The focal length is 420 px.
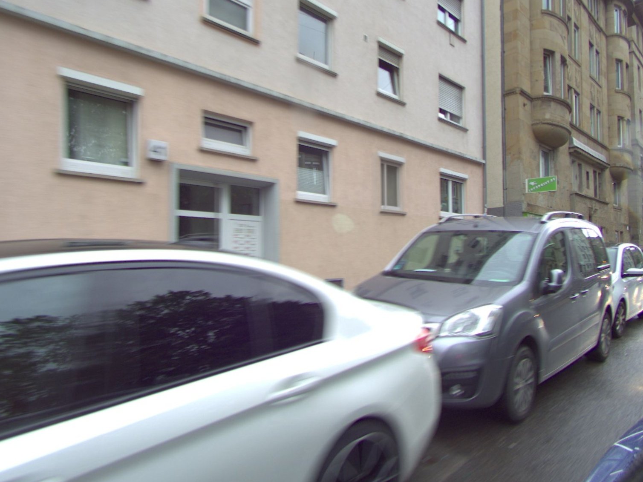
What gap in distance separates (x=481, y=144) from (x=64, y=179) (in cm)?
1243

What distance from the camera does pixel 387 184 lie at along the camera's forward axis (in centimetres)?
1071

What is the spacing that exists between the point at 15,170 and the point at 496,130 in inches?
643

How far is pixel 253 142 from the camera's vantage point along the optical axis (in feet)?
25.0

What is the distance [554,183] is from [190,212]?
13905 mm

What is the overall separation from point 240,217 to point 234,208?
1.42 meters

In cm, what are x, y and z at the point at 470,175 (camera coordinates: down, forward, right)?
(-197, 1347, 457)

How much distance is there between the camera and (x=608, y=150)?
25.3m

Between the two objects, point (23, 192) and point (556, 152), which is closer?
point (23, 192)

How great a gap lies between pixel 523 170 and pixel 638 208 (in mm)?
21002

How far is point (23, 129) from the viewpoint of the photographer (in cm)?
503

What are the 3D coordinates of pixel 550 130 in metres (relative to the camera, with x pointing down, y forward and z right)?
(-4.20, 17.39, 8.97)

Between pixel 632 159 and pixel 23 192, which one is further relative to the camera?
pixel 632 159

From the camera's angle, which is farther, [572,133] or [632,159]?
[632,159]

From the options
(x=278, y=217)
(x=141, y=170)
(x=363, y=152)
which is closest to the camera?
(x=141, y=170)

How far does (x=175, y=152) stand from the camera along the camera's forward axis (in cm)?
652

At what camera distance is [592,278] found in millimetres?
5067

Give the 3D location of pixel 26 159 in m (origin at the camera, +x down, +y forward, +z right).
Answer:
(-1.00, 5.05, -3.73)

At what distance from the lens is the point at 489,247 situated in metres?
6.98

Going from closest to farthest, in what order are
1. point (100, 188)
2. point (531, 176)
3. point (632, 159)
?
1. point (100, 188)
2. point (531, 176)
3. point (632, 159)

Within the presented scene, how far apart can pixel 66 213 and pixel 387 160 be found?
7.55 meters

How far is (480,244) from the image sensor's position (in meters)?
5.67

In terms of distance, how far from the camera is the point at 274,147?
7.93m
